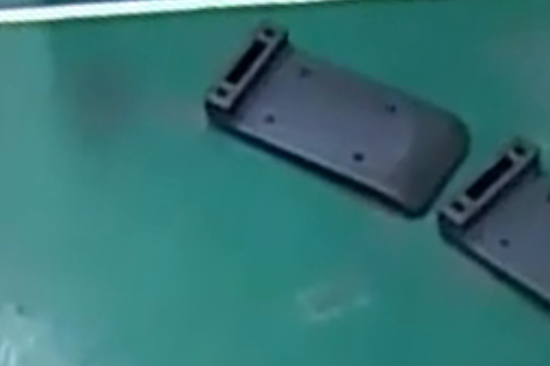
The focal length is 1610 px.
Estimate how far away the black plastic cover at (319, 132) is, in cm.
36.3
